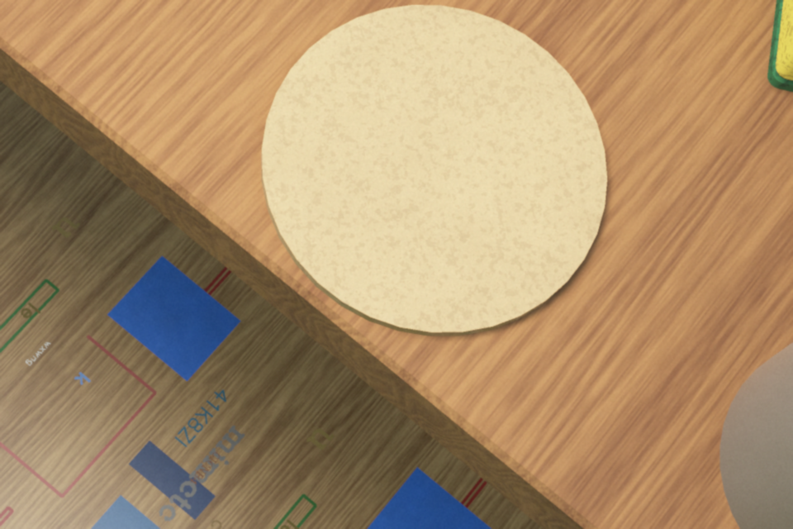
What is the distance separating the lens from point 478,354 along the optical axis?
0.451 meters

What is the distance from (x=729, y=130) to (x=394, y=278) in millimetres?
110

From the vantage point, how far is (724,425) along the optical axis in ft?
1.490

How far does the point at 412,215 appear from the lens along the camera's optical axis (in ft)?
1.496

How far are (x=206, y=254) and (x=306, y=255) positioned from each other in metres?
0.761

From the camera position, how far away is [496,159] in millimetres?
465

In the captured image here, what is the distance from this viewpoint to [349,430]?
3.861ft

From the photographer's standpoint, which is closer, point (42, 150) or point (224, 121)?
point (224, 121)

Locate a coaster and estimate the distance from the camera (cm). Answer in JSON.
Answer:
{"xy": [433, 170], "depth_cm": 46.1}

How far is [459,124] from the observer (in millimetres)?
466

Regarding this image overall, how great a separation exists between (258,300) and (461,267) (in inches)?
29.60

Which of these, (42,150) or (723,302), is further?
(42,150)

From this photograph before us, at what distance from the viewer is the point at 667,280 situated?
46.5 cm

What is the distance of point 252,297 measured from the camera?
3.924 feet

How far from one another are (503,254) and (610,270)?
0.031 metres

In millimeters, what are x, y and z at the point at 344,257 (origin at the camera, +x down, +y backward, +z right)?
(-2, -450, -14)

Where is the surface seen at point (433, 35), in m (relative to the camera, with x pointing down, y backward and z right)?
(-0.065, -0.473, 0.010)
